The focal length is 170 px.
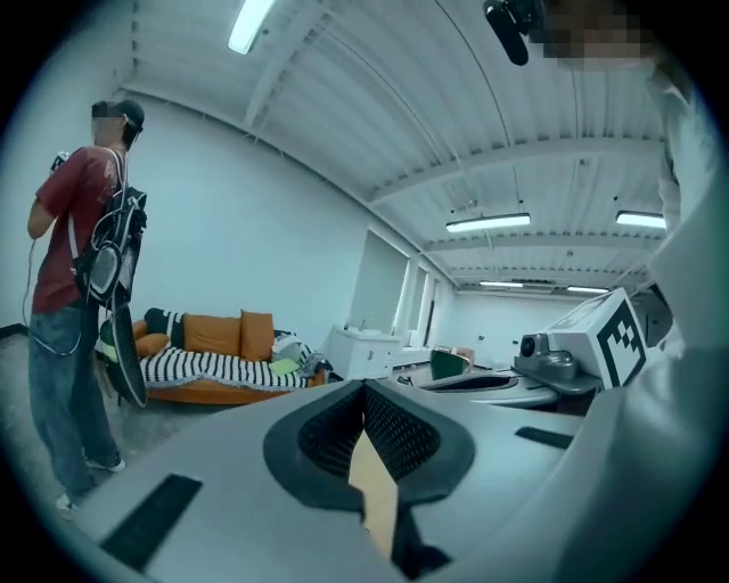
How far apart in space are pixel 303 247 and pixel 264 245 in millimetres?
475

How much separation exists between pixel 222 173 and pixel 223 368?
1971 millimetres

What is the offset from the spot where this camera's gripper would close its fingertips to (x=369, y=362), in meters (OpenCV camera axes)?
(0.060, 0.852, 2.077)

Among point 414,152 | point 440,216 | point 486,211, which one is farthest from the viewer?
point 440,216

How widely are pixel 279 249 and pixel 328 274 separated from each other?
2.349ft

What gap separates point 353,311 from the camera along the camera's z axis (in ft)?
8.834

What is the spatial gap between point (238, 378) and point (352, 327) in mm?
1799

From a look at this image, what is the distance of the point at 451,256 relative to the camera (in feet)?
13.580

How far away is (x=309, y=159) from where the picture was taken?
73.21 inches

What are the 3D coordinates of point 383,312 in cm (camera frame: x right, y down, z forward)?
(35.0, 33.9, 317.6)

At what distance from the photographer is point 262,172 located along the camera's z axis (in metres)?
1.635

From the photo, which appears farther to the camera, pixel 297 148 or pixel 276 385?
pixel 297 148

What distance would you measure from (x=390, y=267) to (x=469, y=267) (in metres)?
2.791

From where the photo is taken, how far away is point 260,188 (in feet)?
5.405

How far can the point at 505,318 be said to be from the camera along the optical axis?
410.3 centimetres

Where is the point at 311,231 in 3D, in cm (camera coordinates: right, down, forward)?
(-69.2, -82.2, 212.6)

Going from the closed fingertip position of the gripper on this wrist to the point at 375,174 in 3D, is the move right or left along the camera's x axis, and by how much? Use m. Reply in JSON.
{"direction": "right", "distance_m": 0.148}

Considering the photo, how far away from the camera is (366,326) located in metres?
2.872

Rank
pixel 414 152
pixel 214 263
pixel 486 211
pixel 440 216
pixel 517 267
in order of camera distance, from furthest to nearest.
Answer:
1. pixel 517 267
2. pixel 440 216
3. pixel 486 211
4. pixel 414 152
5. pixel 214 263

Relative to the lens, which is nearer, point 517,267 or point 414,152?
point 414,152

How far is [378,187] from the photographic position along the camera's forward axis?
243.2 centimetres

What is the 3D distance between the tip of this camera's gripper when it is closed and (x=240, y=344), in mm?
1760

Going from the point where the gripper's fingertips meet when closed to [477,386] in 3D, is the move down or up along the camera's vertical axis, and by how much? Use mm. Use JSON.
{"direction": "down", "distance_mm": 41}

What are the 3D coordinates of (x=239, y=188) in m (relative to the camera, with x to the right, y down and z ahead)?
(-1.385, -1.182, 1.491)

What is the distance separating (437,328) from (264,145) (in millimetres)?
5195

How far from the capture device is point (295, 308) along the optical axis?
199.0cm

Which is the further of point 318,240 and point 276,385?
point 318,240
